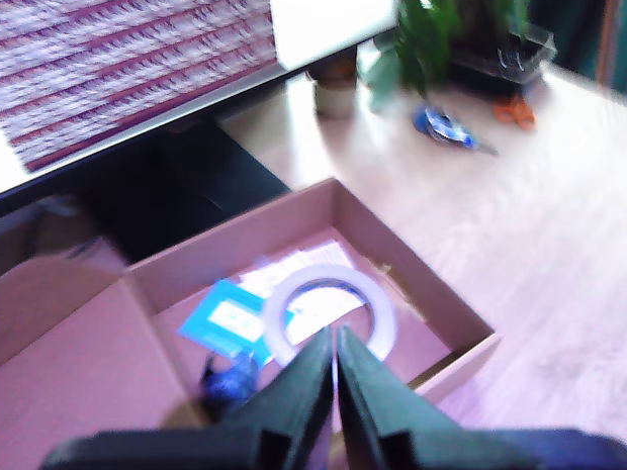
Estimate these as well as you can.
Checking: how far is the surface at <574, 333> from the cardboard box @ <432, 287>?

They're about 5.7 inches apart.

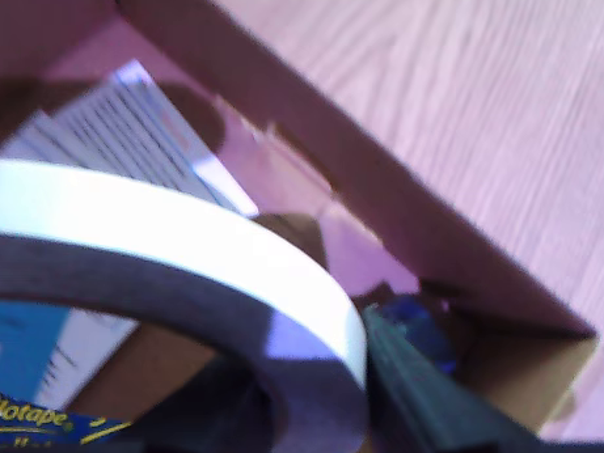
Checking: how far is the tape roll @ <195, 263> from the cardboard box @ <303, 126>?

They're about 5.1 inches apart.

